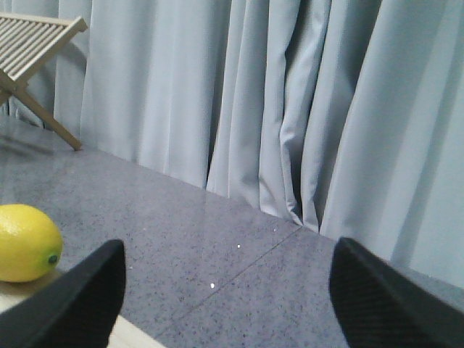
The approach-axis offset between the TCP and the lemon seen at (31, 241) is 156 mm.
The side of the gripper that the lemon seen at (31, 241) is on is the left.
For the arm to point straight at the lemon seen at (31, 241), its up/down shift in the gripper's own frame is 89 mm down.
